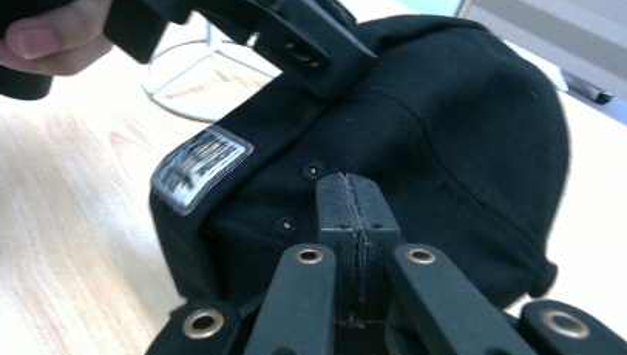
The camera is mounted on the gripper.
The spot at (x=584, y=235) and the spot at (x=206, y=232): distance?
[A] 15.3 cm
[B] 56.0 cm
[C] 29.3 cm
C
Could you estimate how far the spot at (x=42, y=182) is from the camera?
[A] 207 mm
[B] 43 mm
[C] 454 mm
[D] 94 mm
A
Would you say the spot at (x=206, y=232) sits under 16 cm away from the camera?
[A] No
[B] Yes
B
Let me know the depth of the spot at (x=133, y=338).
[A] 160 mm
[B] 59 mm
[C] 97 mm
A
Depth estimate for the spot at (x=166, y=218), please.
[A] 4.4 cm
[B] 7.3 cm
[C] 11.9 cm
C
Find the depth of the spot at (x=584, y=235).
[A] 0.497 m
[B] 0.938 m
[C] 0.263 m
C
